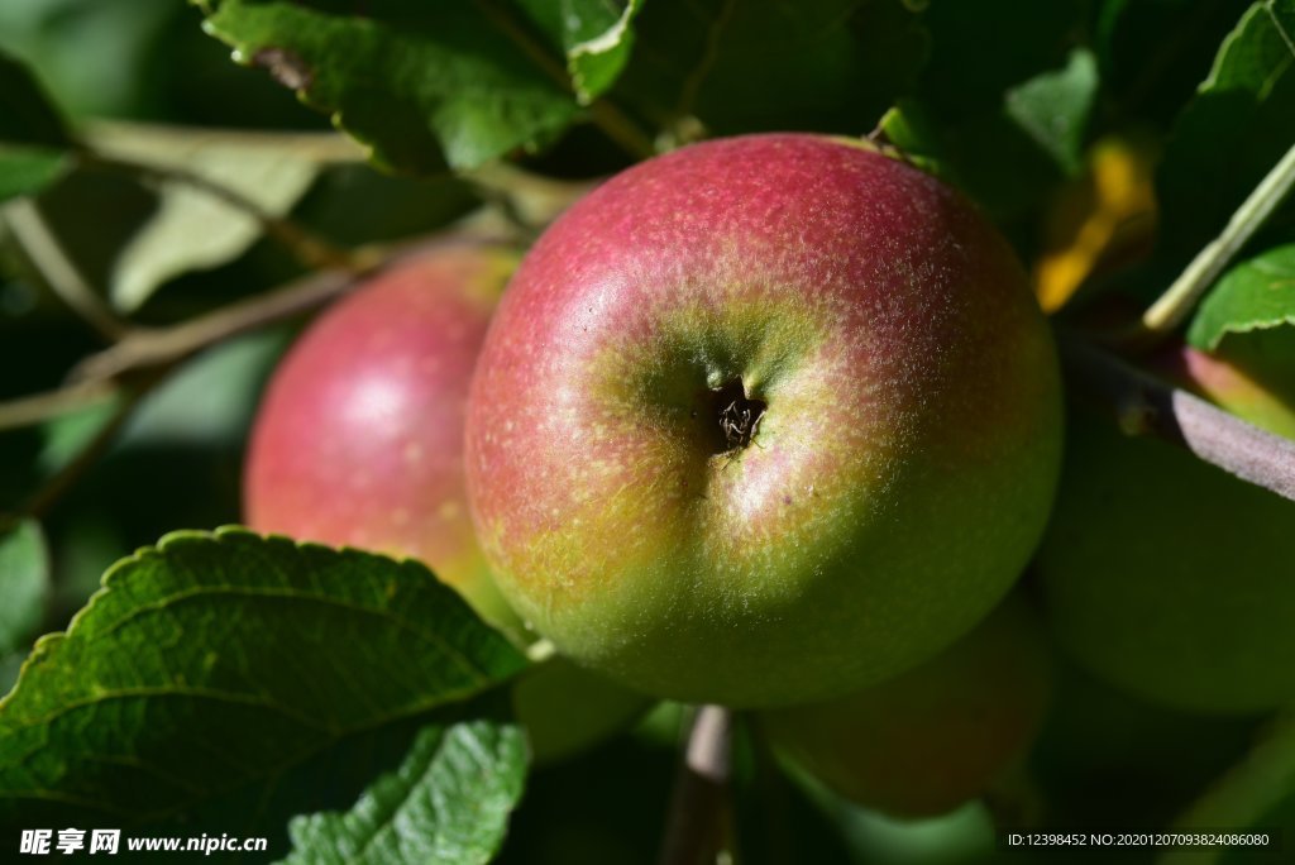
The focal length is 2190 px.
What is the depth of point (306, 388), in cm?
34.1
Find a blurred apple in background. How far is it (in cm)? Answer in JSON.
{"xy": [930, 722], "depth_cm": 31.8}
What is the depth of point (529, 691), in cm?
33.0
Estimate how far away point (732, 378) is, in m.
0.27
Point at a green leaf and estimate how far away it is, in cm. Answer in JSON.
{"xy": [195, 208], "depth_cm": 42.1}
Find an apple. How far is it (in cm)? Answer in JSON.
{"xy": [761, 425], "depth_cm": 27.0}
